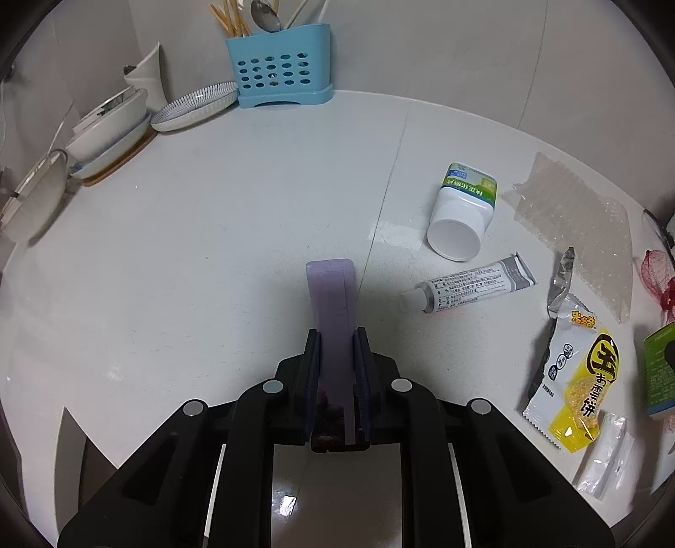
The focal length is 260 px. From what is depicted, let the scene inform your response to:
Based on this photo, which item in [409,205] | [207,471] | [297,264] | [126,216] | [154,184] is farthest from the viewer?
[154,184]

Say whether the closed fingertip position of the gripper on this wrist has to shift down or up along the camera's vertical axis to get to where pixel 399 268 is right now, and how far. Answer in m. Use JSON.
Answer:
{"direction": "up", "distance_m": 0.041}

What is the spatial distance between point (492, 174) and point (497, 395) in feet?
0.725

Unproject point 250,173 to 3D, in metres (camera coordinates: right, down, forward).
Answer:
(-0.082, -0.102, 0.231)

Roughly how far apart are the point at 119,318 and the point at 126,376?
51 mm

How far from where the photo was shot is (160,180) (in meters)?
0.246

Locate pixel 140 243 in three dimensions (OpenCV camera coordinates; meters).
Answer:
(-0.181, -0.032, 0.191)

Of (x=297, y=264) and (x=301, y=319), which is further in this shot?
(x=297, y=264)

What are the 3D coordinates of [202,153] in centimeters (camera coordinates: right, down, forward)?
(-16.5, -15.5, 26.8)

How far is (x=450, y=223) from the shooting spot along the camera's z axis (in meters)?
0.144

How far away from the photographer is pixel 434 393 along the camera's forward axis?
0.122 meters

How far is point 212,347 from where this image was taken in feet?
0.459

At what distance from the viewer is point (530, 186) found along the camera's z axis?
217 millimetres

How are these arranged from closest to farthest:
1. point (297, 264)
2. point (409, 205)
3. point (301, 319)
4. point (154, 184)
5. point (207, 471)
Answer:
point (207, 471) → point (301, 319) → point (297, 264) → point (409, 205) → point (154, 184)

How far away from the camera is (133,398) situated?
11.9 centimetres

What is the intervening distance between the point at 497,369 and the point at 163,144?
0.493m

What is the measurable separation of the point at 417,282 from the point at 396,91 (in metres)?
0.359

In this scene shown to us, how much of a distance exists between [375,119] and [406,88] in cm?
12.5

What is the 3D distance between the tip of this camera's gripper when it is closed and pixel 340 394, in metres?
0.028

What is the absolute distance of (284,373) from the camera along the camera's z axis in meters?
0.087

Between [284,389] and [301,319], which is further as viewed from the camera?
[301,319]

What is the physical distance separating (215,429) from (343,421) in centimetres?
5.7

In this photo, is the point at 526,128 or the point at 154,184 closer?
the point at 154,184

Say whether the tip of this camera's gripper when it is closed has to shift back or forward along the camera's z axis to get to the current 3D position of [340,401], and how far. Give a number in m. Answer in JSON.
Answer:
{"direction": "back", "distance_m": 0.023}

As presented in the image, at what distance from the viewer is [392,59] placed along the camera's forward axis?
0.289m

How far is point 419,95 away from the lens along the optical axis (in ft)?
1.080

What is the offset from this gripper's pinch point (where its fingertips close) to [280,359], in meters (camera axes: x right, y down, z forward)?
(-0.030, 0.010, 0.006)
